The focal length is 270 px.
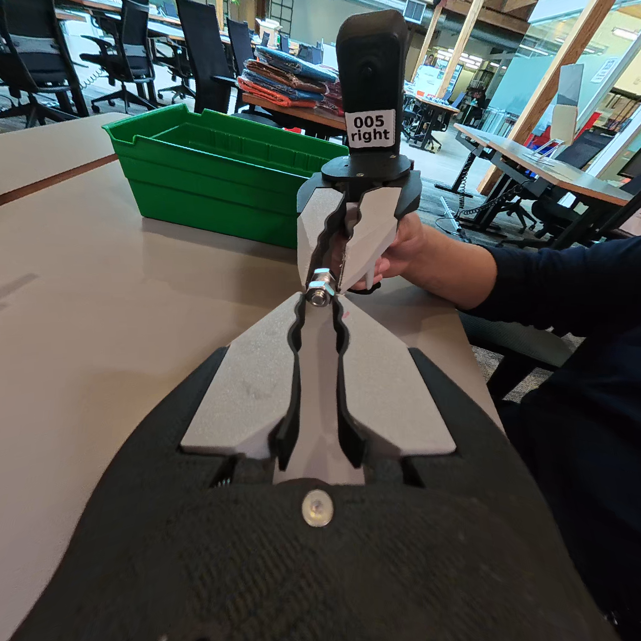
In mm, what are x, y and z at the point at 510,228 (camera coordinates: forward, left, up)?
(3084, -2184, 1059)

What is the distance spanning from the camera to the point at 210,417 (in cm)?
7.0

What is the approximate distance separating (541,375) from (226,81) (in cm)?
248.0

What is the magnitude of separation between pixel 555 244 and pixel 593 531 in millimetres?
2326

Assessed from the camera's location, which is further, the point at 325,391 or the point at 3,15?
the point at 3,15

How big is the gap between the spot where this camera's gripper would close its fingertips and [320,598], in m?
0.13

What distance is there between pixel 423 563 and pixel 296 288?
300 millimetres

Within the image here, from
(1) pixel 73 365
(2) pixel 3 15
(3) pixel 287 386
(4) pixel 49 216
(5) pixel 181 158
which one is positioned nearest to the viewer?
(3) pixel 287 386

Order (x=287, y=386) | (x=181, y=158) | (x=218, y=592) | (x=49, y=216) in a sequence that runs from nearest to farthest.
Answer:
(x=218, y=592)
(x=287, y=386)
(x=181, y=158)
(x=49, y=216)

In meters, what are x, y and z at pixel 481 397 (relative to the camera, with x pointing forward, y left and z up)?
(0.271, -0.163, -0.077)

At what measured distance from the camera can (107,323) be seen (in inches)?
9.37

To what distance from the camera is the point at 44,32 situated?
1923mm

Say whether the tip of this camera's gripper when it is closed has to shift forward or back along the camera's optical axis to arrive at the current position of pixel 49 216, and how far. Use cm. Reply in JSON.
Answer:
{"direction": "forward", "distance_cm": 17.1}

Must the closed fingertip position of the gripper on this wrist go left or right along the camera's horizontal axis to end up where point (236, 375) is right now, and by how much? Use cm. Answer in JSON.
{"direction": "left", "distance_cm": 2.5}

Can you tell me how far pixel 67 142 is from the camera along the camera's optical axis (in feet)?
1.57

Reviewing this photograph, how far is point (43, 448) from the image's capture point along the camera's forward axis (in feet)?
0.54

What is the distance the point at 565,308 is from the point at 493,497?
41.5cm

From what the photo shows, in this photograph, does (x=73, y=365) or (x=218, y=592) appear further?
(x=73, y=365)

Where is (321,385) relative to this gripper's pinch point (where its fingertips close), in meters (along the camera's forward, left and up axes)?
(0.088, -0.001, -0.072)

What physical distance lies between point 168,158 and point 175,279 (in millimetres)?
139

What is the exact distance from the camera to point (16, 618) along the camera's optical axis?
121mm

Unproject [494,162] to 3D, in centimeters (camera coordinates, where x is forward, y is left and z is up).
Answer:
(236.8, -153.0, 139.2)

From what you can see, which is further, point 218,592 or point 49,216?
point 49,216

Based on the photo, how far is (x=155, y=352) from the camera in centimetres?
22.8

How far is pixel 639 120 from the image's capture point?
10.365ft

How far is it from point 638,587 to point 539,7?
8.22 metres

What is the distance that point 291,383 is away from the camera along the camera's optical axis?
0.08m
